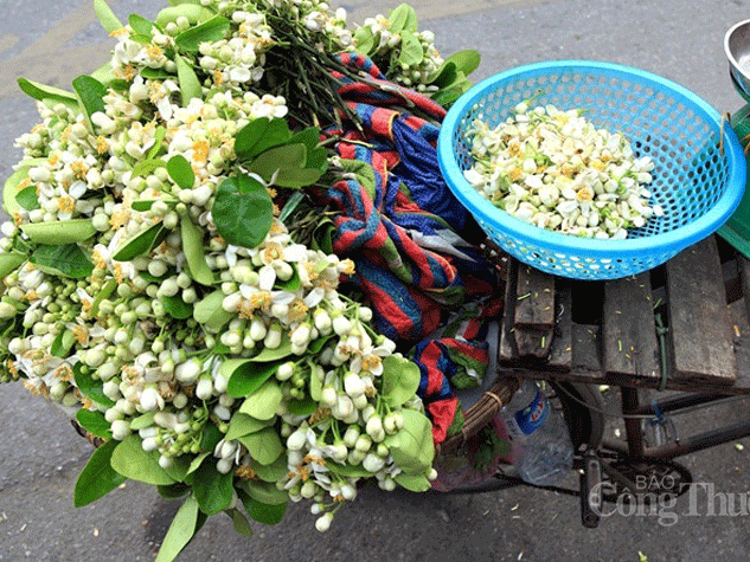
### Depth order question: does the green leaf at column 59, row 231 come after the plastic bottle at column 538, row 437 going away from the camera?
no

### Give me the range from the camera to the spot at column 660, row 182.
approximately 1.63 m

### Give me the range from the camera to the blue plastic basket.
approximately 1.65 m

### Checking: how far is the wooden plank rack at column 658, row 327 from the spot at column 397, row 129?
approximately 0.43 m

### Along the viewing direction, how far away is the wooden slat at column 699, row 317?
approximately 1.46 m

### Please report the distance between the lens and the wooden plank rack.
approximately 1.48 m

### Which one's nearer, the spot at column 397, row 129 or the spot at column 312, row 276?
the spot at column 312, row 276

### I'd like the distance from the camera to the perforated basket rim.
approximately 1.37 m

